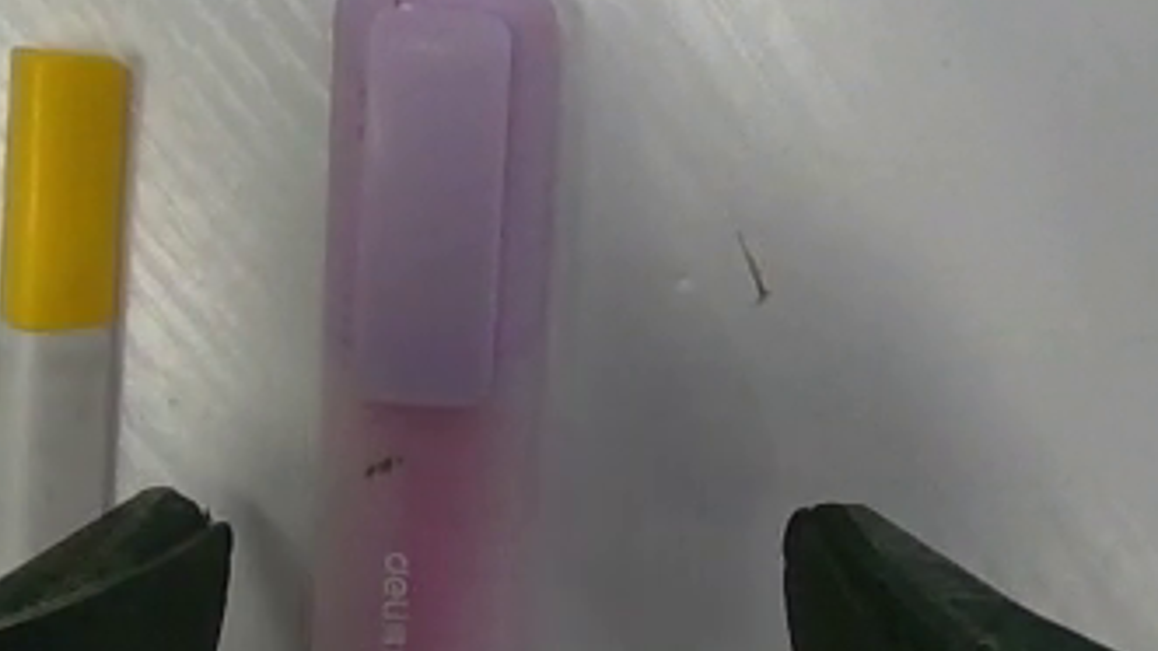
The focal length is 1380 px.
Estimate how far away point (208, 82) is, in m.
0.155
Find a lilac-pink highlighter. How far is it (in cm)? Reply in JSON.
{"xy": [428, 575], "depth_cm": 15.2}
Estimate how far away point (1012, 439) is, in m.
0.163
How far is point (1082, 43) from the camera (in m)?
0.153
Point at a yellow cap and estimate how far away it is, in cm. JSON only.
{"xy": [61, 190], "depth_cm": 15.0}
